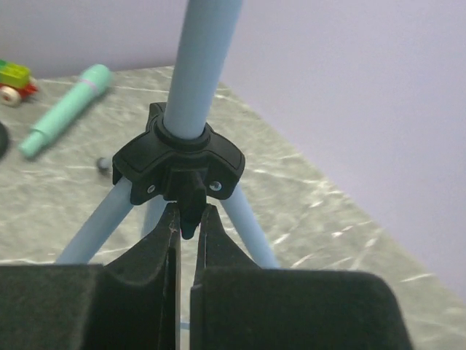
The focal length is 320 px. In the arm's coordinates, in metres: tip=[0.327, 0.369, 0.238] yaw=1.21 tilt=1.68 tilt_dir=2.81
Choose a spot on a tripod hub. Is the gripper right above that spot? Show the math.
Tripod hub: pixel (178, 157)
Going straight down, the gripper lands at: (194, 213)
Offset right in the picture ≈ -0.013 m
Offset up in the picture ≈ 0.010 m
Picture right, in the arm's axes = (cos(yaw), sin(yaw)) = (cos(1.21), sin(1.21)) = (0.353, 0.936)
Picture up, in the arm's axes = (-sin(yaw), cos(yaw)) = (-0.936, 0.353)
Move = offset right × picture right + offset up × picture up = -0.013 × (0.353, 0.936) + 0.010 × (-0.936, 0.353) = (-0.014, -0.009) m
Target = tip + move = (0.327, 0.369) + (-0.014, -0.009) = (0.313, 0.360) m
Distance to move = √((-0.014)² + (-0.009)²) = 0.017 m
Lined up (within 0.02 m)? 0.017 < 0.02, so yes
